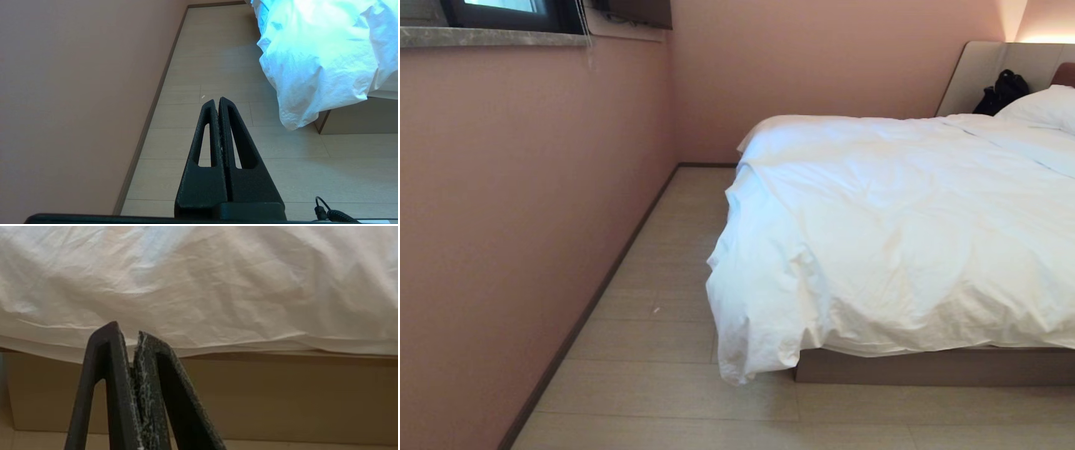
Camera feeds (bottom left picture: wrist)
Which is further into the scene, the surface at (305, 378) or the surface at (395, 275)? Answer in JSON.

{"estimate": "surface at (305, 378)"}

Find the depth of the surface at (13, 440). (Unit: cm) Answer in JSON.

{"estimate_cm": 91.6}

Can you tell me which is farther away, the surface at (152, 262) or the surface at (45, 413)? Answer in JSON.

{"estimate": "surface at (45, 413)"}

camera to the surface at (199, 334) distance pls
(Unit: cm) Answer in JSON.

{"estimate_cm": 66.5}

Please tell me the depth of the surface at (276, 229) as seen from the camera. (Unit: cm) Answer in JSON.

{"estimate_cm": 60.5}

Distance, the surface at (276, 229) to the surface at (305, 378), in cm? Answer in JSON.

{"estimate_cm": 38.9}

